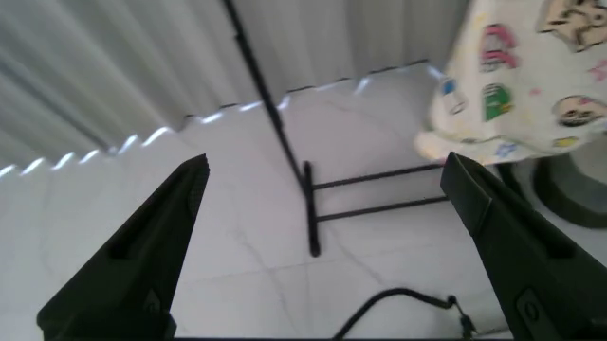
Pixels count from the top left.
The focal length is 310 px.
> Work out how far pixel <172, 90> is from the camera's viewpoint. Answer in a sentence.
I'd estimate 1.48 meters.
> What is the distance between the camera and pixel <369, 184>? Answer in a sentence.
Its depth is about 1.22 meters.
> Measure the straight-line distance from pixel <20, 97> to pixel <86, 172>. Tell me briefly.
roughly 0.43 meters
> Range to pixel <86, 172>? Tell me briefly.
1.56 meters, roughly.
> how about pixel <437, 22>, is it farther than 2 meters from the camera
no
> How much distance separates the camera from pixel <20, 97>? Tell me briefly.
Roughly 1.28 meters.
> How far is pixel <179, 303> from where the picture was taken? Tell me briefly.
Maybe 1.10 meters.
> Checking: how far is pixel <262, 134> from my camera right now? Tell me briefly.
Looks like 1.48 meters.
